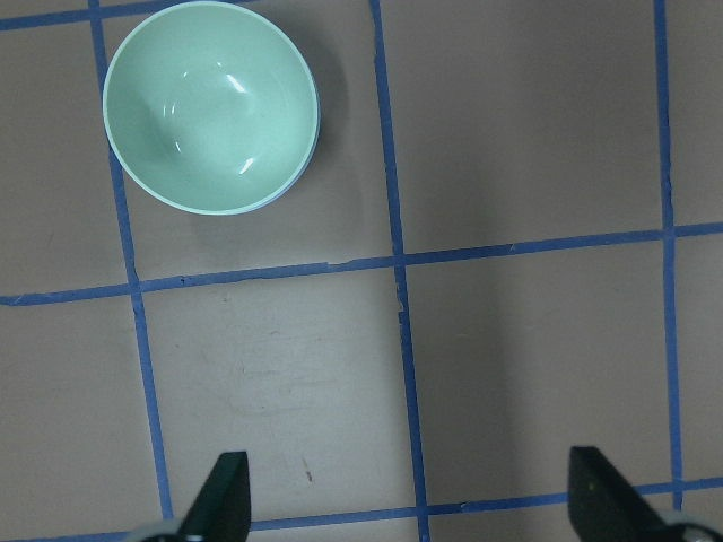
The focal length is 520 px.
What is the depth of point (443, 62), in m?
0.45
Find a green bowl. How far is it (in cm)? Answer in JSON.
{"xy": [211, 98], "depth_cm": 44.6}
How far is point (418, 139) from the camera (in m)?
0.46
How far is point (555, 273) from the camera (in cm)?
46.9
